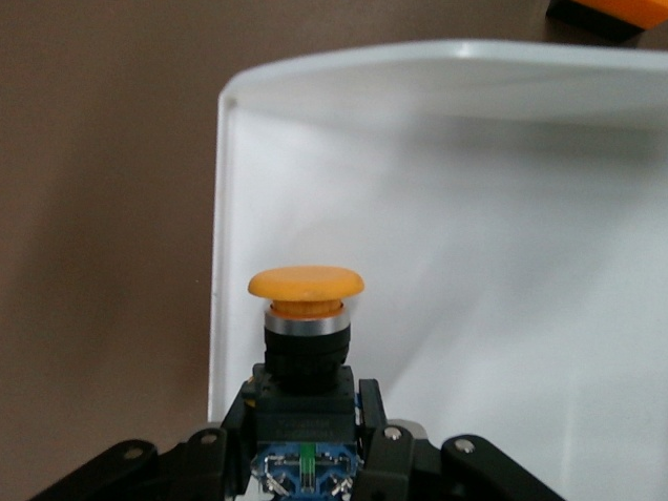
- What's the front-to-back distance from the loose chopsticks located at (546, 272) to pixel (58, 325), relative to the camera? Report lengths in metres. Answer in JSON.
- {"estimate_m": null}
- Give the depth of pixel (92, 340) relative to the camera. Report lengths in metres. Answer in JSON.
- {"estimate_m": 0.392}
